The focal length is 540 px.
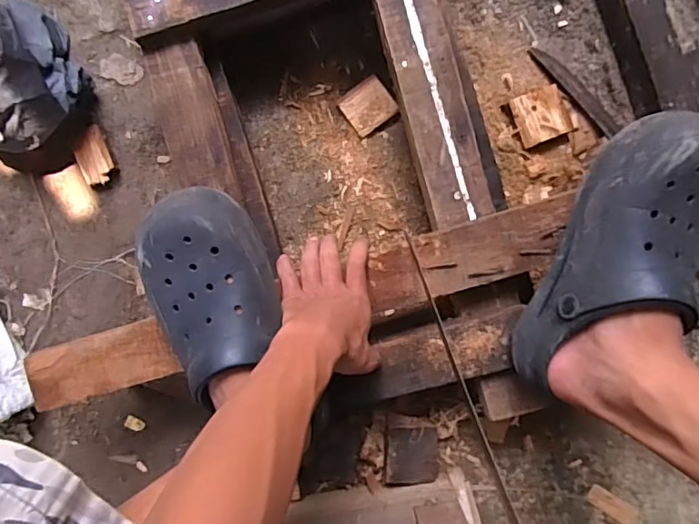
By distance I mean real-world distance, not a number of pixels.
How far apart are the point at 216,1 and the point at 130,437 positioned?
55.6 centimetres

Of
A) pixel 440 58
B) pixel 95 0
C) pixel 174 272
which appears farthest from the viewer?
pixel 95 0

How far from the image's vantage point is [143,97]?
0.67m

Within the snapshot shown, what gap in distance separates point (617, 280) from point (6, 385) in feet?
2.21

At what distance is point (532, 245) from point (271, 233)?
0.28 meters

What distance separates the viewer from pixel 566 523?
2.298 ft

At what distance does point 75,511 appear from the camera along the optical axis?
0.27 meters

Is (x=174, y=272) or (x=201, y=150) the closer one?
(x=174, y=272)

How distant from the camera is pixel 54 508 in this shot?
0.26 metres

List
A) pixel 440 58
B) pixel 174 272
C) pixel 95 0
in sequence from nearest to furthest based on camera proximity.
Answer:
1. pixel 174 272
2. pixel 440 58
3. pixel 95 0

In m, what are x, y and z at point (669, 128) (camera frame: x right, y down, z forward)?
(0.251, -0.106, 0.448)

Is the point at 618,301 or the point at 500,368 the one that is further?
the point at 500,368

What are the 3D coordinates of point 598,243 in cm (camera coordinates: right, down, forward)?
(20.9, -1.6, 47.5)

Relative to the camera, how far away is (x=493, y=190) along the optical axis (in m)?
0.61

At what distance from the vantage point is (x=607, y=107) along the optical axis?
70.4 cm

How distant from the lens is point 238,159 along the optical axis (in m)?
0.61

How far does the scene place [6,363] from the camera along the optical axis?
644mm

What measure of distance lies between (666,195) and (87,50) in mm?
663

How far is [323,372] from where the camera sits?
390mm

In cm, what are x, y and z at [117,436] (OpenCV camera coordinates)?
(-31.1, 23.5, 70.0)

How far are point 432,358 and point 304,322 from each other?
0.18 metres

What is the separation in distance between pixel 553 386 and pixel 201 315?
0.33 meters

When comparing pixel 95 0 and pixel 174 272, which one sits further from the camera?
pixel 95 0
